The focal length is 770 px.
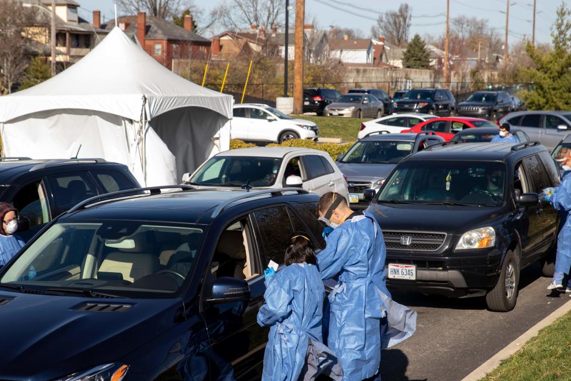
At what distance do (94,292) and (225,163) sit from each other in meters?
8.30

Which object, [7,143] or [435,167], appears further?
[7,143]

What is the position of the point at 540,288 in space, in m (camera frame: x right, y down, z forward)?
(3.54, 1.36, 10.79)

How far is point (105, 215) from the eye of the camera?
5.56 metres

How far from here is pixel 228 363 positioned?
4.94 meters

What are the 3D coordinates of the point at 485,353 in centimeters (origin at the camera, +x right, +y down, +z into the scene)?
(199, 162, 770)

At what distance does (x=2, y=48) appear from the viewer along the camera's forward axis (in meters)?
50.7

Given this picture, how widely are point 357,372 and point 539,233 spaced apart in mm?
6224

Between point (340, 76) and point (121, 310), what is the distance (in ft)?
207

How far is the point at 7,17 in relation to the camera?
175 ft

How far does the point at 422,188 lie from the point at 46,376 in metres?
7.15

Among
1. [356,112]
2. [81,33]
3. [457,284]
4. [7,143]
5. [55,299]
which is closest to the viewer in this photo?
[55,299]

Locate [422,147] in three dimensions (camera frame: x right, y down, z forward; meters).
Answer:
(3.36, -1.06, 18.96)

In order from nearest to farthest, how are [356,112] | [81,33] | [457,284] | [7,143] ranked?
[457,284] < [7,143] < [356,112] < [81,33]

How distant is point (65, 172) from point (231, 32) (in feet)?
239

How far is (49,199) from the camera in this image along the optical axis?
8.31m

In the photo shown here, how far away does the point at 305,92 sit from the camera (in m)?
47.6

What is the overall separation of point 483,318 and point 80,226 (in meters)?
5.40

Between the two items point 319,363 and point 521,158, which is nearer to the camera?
point 319,363

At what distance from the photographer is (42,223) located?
8187mm

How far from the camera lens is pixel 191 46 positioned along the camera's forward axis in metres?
70.7

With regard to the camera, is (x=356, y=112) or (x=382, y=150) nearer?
(x=382, y=150)

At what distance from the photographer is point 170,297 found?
188 inches
